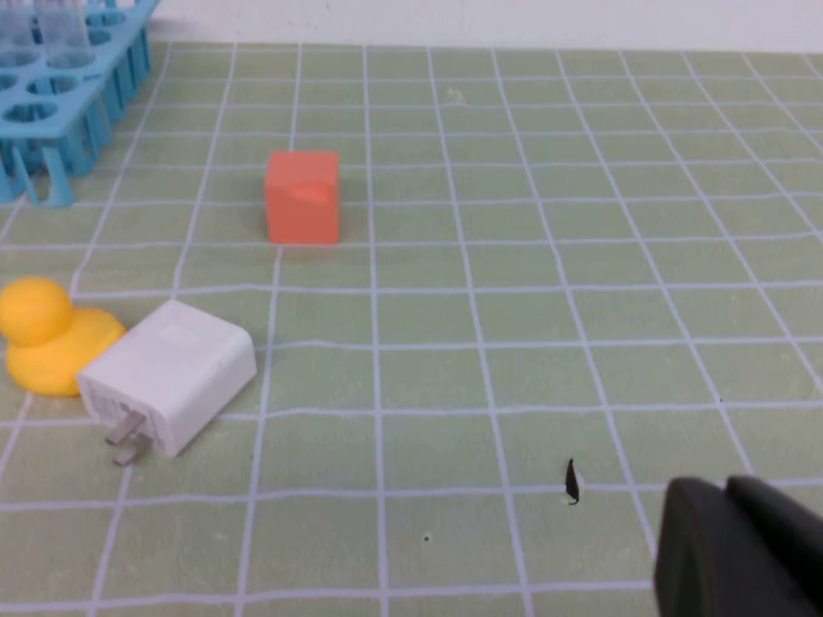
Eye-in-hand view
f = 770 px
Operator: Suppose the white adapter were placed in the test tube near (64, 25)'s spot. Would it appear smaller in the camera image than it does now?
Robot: yes
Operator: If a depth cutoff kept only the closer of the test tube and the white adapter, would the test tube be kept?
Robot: no
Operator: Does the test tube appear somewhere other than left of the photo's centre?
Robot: no
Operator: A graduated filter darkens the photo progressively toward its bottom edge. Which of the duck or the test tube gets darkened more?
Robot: the duck
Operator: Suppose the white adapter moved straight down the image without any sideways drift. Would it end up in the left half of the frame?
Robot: yes
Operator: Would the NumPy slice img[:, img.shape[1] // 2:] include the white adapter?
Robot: no
